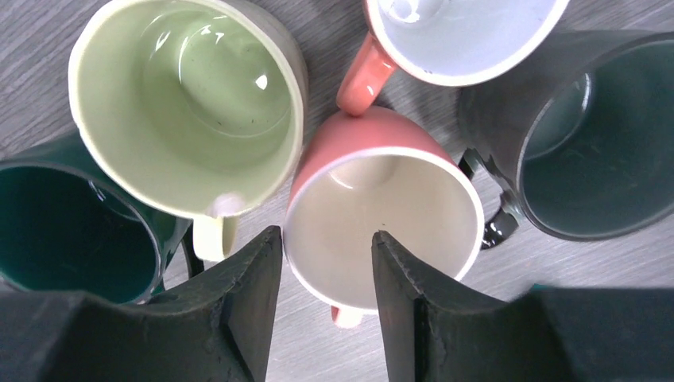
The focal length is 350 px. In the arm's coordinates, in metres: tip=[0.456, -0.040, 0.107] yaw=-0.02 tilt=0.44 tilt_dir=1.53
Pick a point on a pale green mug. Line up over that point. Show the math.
Pale green mug: at (188, 81)
Spot straight below the gripper: (326, 162)
Offset right in the picture ≈ -0.081 m
Offset up in the picture ≈ 0.054 m
Picture right, in the arm's axes = (cos(yaw), sin(yaw)) = (cos(-0.02), sin(-0.02)) = (1.000, -0.020)
Picture up, in the arm's axes = (-sin(yaw), cos(yaw)) = (0.020, 1.000)
Move = offset right × picture right + offset up × picture up = -0.081 × (1.000, -0.020) + 0.054 × (0.020, 1.000) = (-0.080, 0.056) m
Goal = tip + move = (0.456, -0.040) + (-0.080, 0.056) = (0.376, 0.016) m
Length of the move = √((-0.080)² + 0.056²) = 0.098 m
Lined up before the move (within 0.02 m)? 0.098 ≥ 0.02, so no
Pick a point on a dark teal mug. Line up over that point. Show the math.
Dark teal mug: at (87, 240)
Spot straight below the gripper: (326, 162)
Offset right in the picture ≈ -0.147 m
Offset up in the picture ≈ -0.035 m
Picture right, in the arm's axes = (cos(yaw), sin(yaw)) = (cos(-0.02), sin(-0.02)) = (1.000, -0.020)
Picture up, in the arm's axes = (-sin(yaw), cos(yaw)) = (0.020, 1.000)
Move = offset right × picture right + offset up × picture up = -0.147 × (1.000, -0.020) + (-0.035) × (0.020, 1.000) = (-0.148, -0.032) m
Goal = tip + move = (0.456, -0.040) + (-0.148, -0.032) = (0.308, -0.072) m
Length of the move = √((-0.148)² + (-0.032)²) = 0.151 m
Lined up before the move (within 0.02 m)? 0.151 ≥ 0.02, so no
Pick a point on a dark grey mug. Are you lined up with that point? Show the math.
Dark grey mug: at (567, 122)
Spot straight below the gripper: (326, 162)
Offset right in the picture ≈ 0.152 m
Offset up in the picture ≈ 0.029 m
Picture right, in the arm's axes = (cos(yaw), sin(yaw)) = (cos(-0.02), sin(-0.02)) = (1.000, -0.020)
Picture up, in the arm's axes = (-sin(yaw), cos(yaw)) = (0.020, 1.000)
Move = offset right × picture right + offset up × picture up = 0.152 × (1.000, -0.020) + 0.029 × (0.020, 1.000) = (0.153, 0.026) m
Goal = tip + move = (0.456, -0.040) + (0.153, 0.026) = (0.609, -0.014) m
Length of the move = √(0.153² + 0.026²) = 0.155 m
Lined up (within 0.02 m)? 0.155 ≥ 0.02, so no
